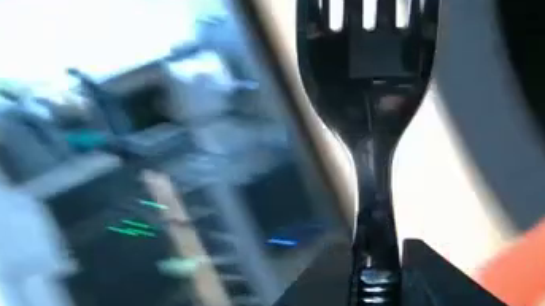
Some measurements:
what is distance between the fork at pixel (369,126) and the spot at (426,276)
I need it in millimetres. Roughly is fine. -> Around 34 mm.
Looking at this photo, what's the depth of the fork at pixel (369,126)? I need it in millimetres. Roughly is fine. -> Around 103 mm.
I want to know how far the spot at (426,276) is from the camera. I need it in millimetres. Roughly is fine. -> Around 83 mm.
How far is it from the spot at (423,30) over to the spot at (359,76)? I need it in millimetres. Roughly is fine. -> Around 17 mm.
Depth-wise, which is further back, the spot at (432,283) or the spot at (423,30)? -> The spot at (423,30).
Could you estimate how far the spot at (374,42) is from the camera? I need it in millimetres. Roughly is fine. -> Around 105 mm.
Depth reading at the spot at (320,151)? I need it in millimetres. Roughly is fine. -> Around 517 mm.
Camera distance of the spot at (386,218)? I need it in millimetres. Roughly is fine. -> Around 100 mm.
